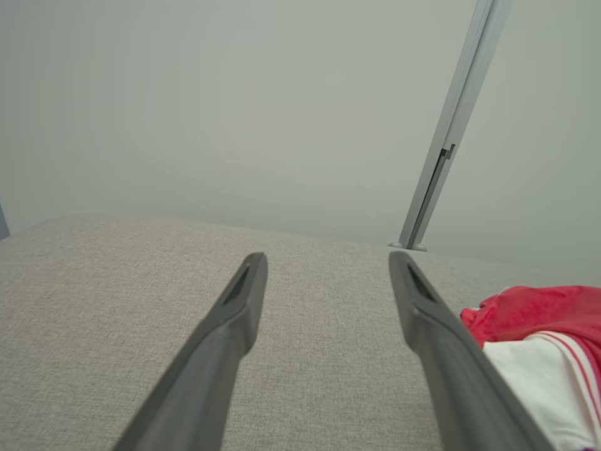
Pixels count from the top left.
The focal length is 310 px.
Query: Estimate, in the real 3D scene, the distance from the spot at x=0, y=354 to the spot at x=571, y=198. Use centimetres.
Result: The distance is about 104.0 centimetres.
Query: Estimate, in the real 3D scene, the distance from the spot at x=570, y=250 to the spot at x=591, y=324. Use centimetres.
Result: The distance is about 84.0 centimetres.
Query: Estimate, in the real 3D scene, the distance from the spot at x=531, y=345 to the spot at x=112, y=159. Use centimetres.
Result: The distance is about 77.6 centimetres.
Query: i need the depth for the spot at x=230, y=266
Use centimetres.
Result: The camera is 35.1 centimetres from the spot at x=230, y=266.
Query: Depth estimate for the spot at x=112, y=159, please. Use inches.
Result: 27.2 inches, roughly.
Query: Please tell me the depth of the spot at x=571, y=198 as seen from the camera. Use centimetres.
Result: Roughly 70.8 centimetres.
